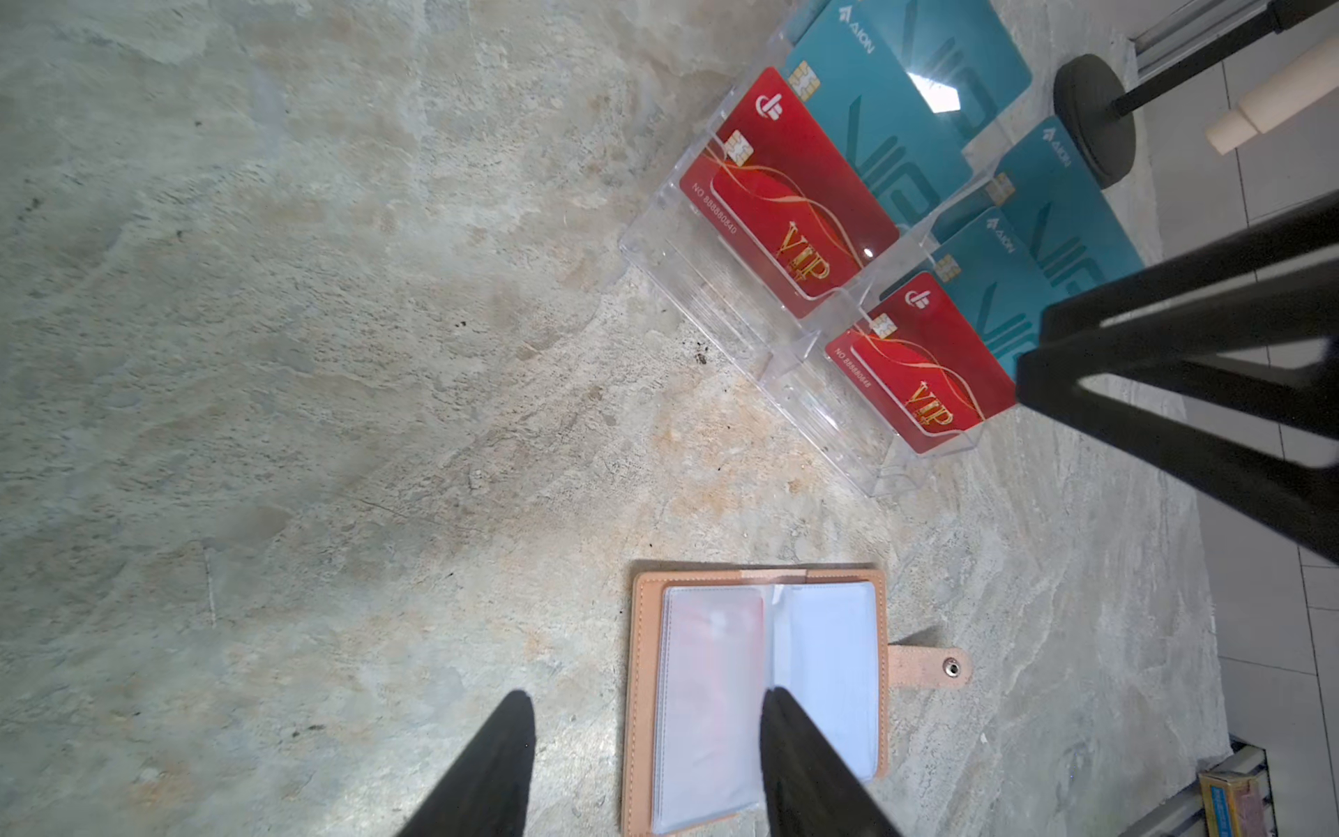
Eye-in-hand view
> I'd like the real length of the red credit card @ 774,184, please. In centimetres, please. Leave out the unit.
8.6
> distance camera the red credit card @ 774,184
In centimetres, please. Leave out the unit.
20.5
